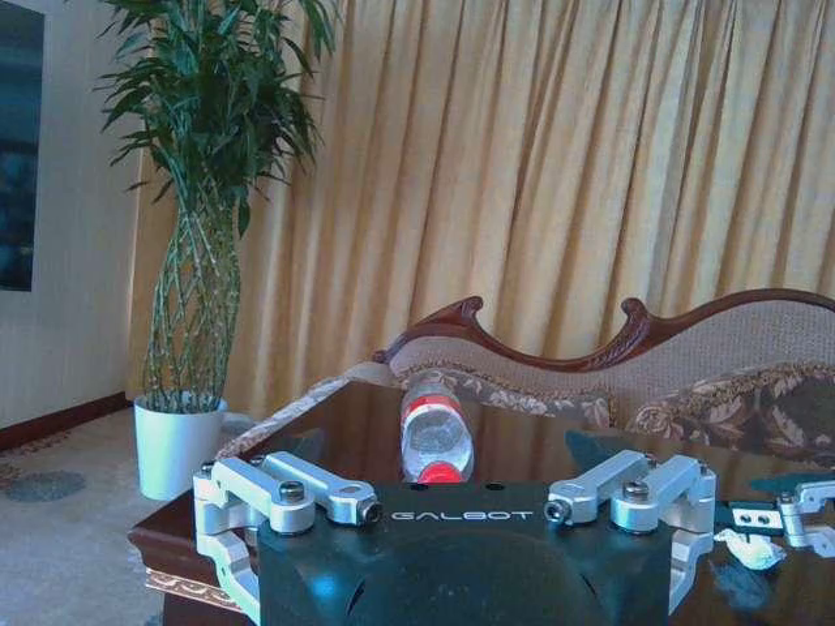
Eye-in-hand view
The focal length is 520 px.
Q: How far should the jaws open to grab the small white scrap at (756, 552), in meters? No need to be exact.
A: Around 0.02 m, I'd say.
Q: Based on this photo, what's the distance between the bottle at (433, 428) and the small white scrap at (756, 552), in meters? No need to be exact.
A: Best guess: 0.26 m.
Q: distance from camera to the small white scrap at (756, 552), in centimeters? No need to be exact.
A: The small white scrap at (756, 552) sits about 38 cm away.
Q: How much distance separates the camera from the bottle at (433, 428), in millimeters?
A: 447 mm, roughly.
